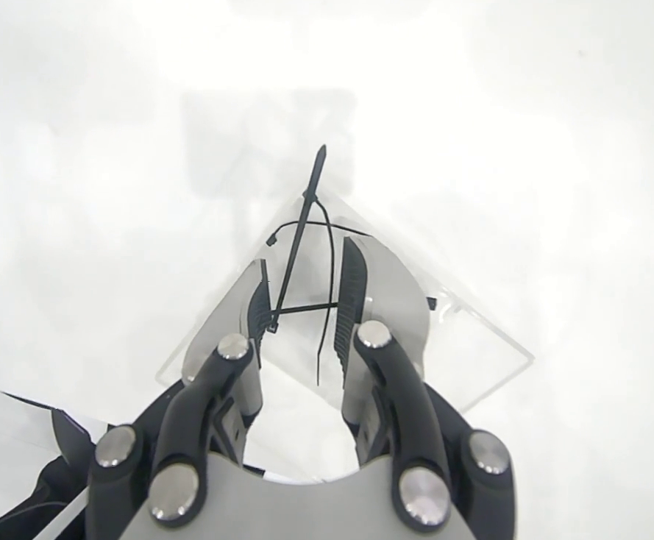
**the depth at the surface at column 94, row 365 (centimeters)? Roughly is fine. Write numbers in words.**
seventeen centimetres

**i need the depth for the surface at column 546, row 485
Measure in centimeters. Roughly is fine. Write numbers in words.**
nineteen centimetres

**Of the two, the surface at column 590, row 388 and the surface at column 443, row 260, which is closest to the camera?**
the surface at column 443, row 260

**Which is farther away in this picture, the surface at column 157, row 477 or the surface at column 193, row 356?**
the surface at column 193, row 356

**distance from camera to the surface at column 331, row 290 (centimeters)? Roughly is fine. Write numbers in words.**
fifteen centimetres

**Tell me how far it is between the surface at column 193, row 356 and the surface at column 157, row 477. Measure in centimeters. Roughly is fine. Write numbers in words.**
three centimetres

